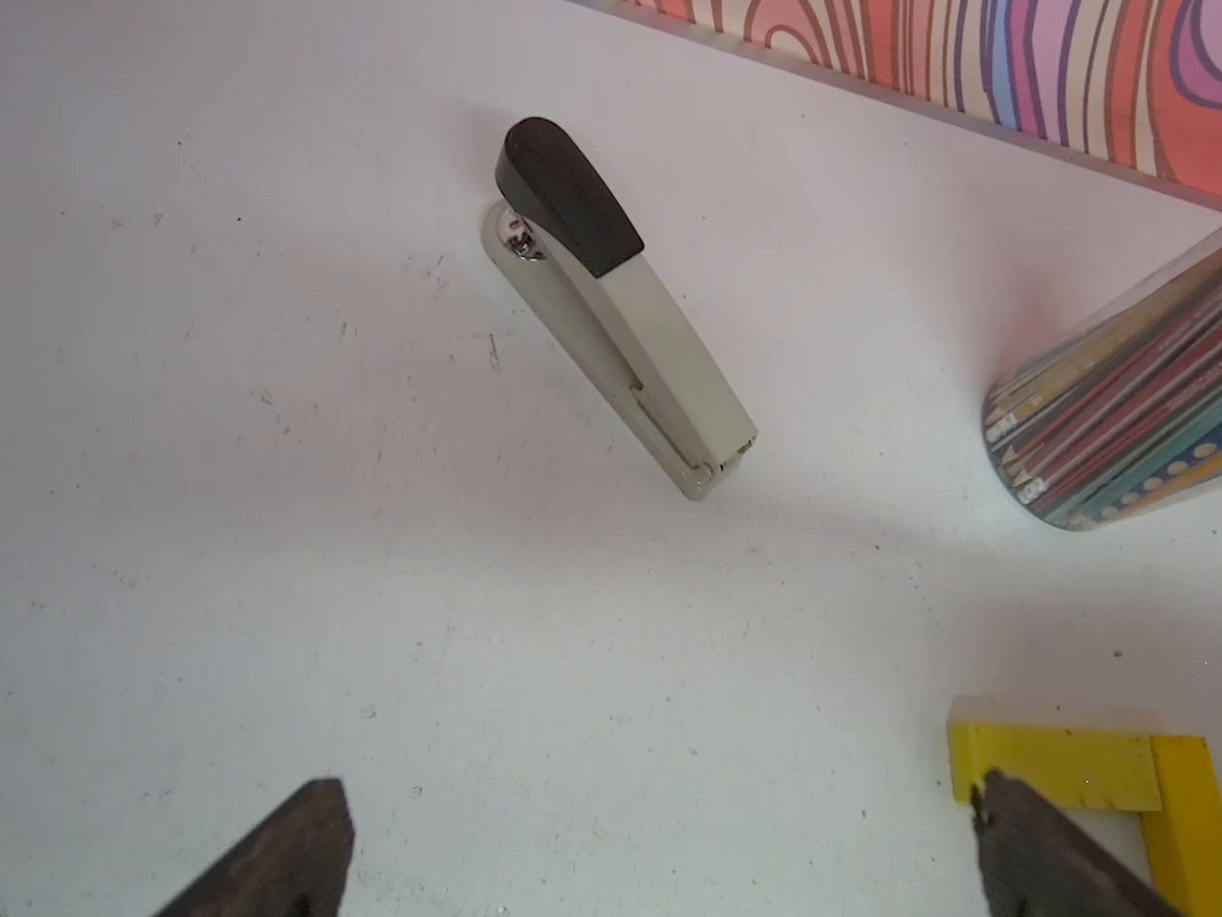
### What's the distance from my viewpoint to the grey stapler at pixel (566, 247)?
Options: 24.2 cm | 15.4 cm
24.2 cm

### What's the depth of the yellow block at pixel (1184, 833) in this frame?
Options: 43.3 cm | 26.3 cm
26.3 cm

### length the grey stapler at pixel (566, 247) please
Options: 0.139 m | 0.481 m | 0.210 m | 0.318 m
0.139 m

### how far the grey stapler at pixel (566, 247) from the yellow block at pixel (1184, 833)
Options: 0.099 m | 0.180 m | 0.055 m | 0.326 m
0.326 m

